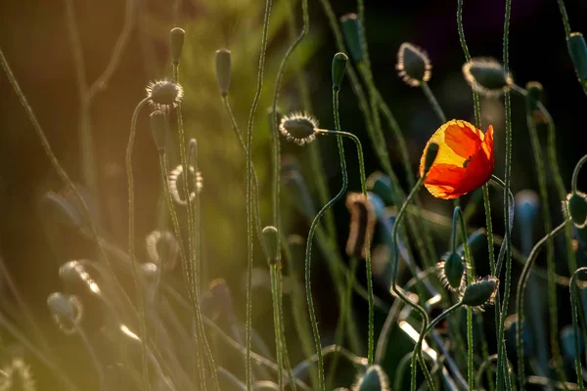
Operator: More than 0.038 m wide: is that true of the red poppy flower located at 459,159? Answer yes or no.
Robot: yes
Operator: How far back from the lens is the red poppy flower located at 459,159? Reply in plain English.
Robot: The range from the camera to the red poppy flower located at 459,159 is 888 mm.
